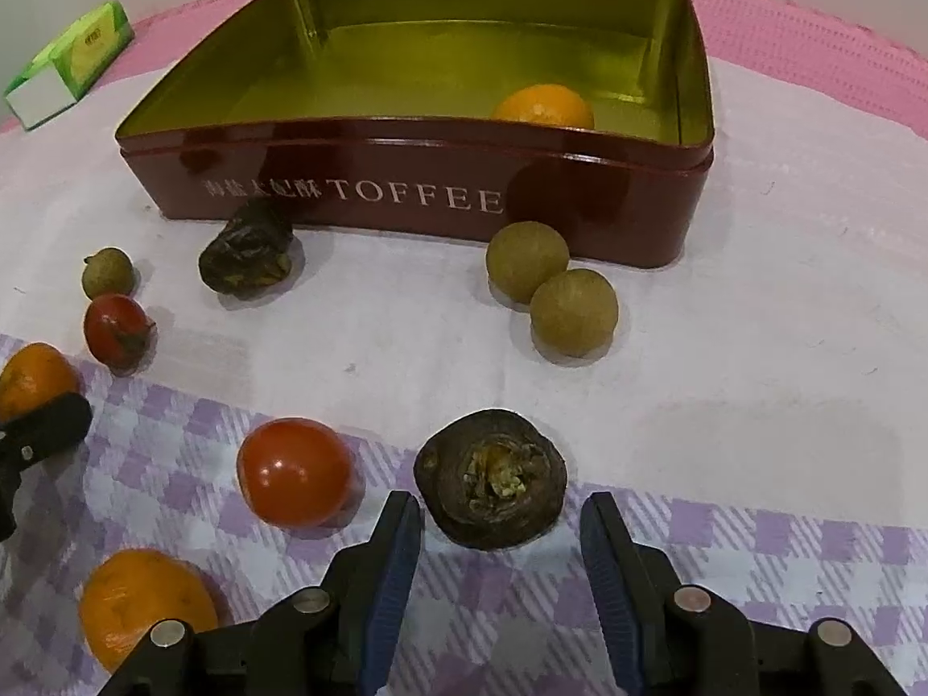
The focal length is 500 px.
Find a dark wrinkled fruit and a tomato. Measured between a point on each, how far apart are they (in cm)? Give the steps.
Dark wrinkled fruit: pixel (491, 477), depth: about 11.2 cm
Tomato: pixel (294, 466), depth: about 11.0 cm
Difference in the image plane: about 4.7 cm
Depth difference = 11.2 - 11.0 = 0.2 cm
Total distance = sqrt(difference in the image plane^2 + depth difference^2) = sqrt(4.7^2 + 0.2^2) = 4.7 cm
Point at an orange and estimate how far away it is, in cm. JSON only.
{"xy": [133, 590], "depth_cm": 9.3}
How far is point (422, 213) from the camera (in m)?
0.16
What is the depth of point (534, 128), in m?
0.12
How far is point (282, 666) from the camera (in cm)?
6.0
